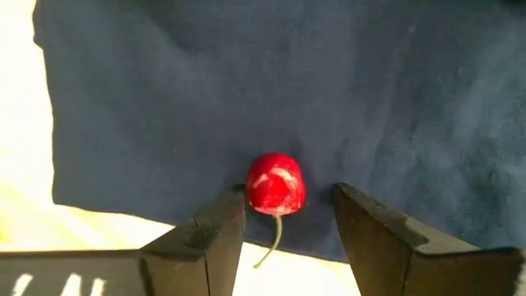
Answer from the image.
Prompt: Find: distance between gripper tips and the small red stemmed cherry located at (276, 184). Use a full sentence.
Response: Measured at the fingertips, my distance to the small red stemmed cherry located at (276, 184) is 1.4 cm.

